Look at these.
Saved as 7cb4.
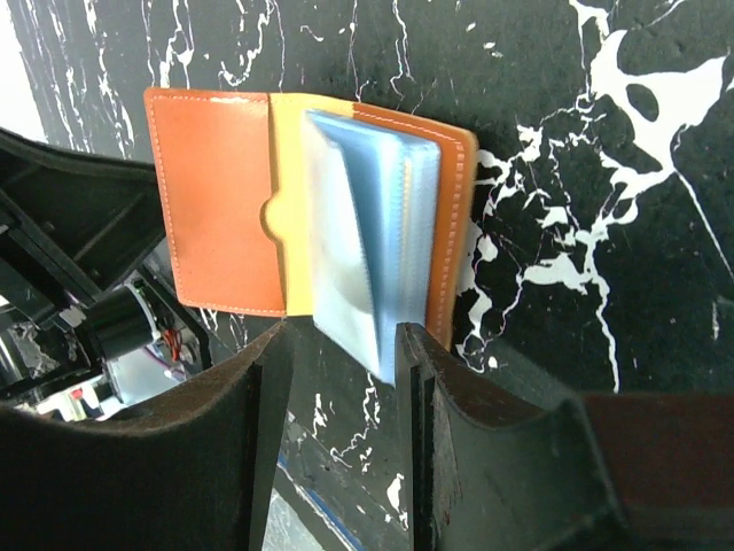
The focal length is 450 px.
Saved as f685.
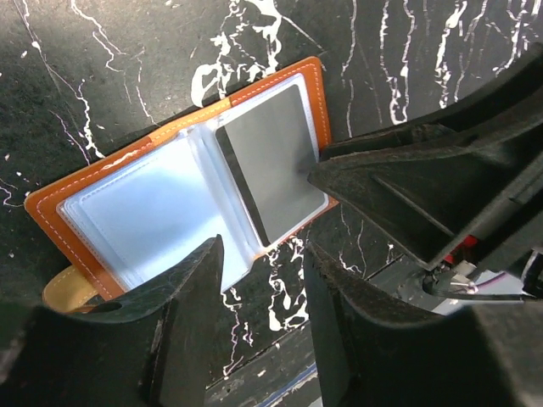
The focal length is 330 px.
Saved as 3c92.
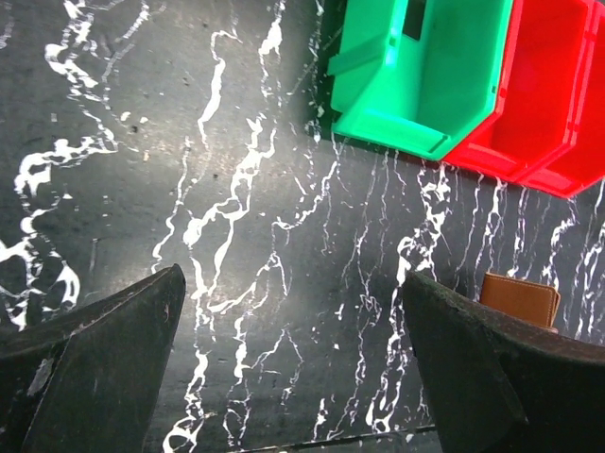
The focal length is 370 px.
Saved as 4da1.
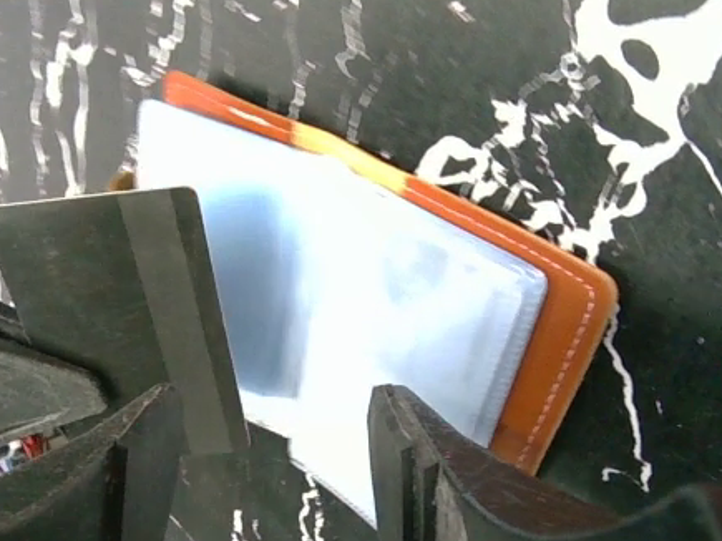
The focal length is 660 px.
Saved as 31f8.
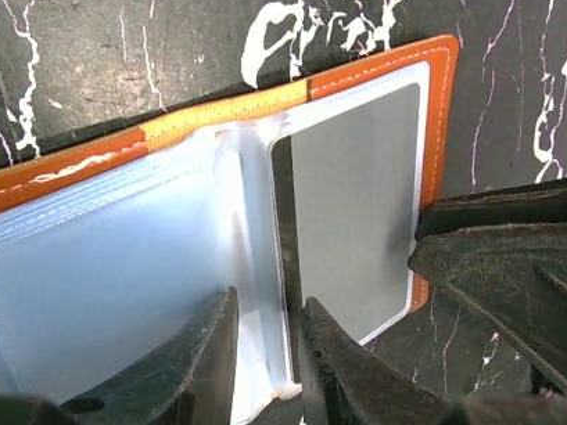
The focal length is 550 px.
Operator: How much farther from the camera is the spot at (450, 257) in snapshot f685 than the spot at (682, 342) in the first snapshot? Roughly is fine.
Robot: 2 inches
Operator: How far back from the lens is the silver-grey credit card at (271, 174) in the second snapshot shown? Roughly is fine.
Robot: roughly 8 inches
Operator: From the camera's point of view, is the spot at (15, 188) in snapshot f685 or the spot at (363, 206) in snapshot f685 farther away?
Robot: the spot at (363, 206) in snapshot f685
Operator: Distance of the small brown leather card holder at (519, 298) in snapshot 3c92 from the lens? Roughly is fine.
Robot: roughly 15 inches
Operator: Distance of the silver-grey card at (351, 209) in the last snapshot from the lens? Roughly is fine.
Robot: roughly 6 inches
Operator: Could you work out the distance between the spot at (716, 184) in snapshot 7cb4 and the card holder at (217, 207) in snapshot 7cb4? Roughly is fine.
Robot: roughly 7 inches
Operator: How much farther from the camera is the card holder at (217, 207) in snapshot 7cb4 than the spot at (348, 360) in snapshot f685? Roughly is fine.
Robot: 5 inches
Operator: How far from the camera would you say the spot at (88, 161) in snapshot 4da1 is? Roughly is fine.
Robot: roughly 11 inches
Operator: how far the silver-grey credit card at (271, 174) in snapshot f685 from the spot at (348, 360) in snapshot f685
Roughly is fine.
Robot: roughly 5 inches
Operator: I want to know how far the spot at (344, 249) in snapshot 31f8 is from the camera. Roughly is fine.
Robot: roughly 6 inches
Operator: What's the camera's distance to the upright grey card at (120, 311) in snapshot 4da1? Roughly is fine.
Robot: roughly 7 inches
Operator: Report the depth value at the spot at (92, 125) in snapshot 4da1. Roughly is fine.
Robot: roughly 11 inches
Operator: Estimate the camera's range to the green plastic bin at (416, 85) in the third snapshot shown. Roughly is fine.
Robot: roughly 14 inches
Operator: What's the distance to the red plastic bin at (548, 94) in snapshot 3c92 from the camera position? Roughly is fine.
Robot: roughly 15 inches
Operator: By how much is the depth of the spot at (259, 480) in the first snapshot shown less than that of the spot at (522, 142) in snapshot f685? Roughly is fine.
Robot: 1 inch
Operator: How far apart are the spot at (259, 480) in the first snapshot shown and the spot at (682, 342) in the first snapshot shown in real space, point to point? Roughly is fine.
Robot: roughly 4 inches
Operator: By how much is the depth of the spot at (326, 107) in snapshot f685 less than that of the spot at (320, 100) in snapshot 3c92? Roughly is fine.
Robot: 4 inches
